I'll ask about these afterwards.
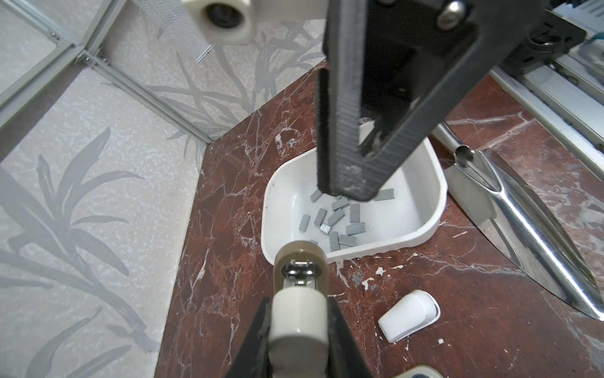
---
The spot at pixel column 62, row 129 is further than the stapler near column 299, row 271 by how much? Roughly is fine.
38 cm.
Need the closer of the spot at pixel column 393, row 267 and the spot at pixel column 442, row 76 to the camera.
The spot at pixel column 442, row 76.
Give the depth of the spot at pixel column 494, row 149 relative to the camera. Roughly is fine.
26 cm.
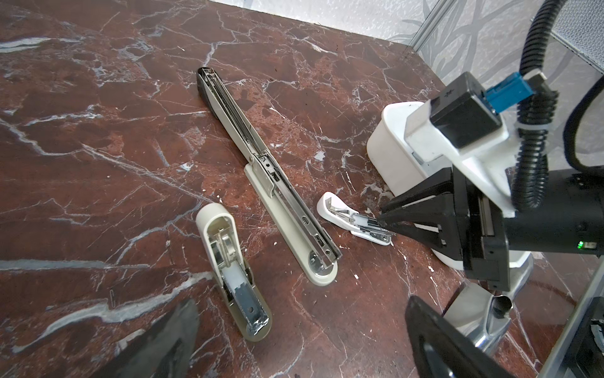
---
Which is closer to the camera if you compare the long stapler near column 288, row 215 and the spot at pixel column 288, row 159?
The long stapler near column 288, row 215.
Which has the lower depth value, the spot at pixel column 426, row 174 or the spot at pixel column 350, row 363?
The spot at pixel column 350, row 363.
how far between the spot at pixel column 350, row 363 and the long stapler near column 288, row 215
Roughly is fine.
14 cm.
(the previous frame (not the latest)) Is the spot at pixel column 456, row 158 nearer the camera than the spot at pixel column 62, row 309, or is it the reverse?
The spot at pixel column 456, row 158.
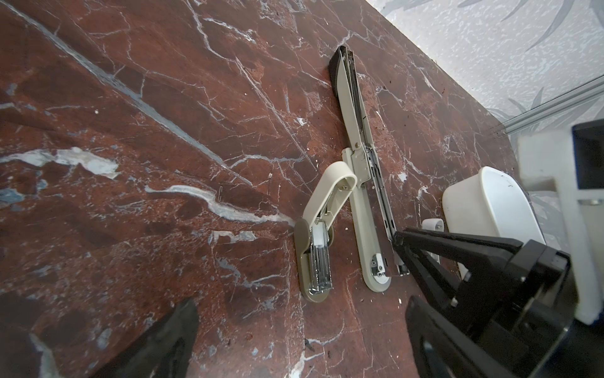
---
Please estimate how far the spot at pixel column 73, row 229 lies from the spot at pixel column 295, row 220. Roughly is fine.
15 cm.
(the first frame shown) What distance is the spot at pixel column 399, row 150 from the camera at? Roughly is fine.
8 cm.
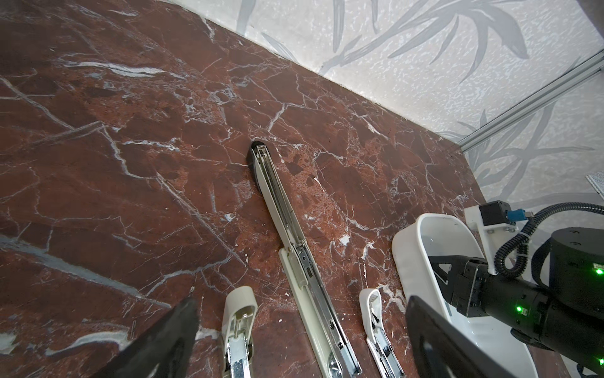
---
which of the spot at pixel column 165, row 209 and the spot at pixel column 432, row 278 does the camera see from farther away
The spot at pixel column 432, row 278.
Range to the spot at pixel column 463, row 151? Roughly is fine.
77 cm.
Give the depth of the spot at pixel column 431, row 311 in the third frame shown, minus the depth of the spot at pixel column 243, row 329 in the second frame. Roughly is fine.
-9 cm.
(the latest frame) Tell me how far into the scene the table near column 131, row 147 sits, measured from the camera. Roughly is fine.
24 cm.
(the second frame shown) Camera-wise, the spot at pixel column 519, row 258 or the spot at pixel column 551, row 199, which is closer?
The spot at pixel column 551, row 199.
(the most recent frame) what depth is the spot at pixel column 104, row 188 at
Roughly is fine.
21 cm.
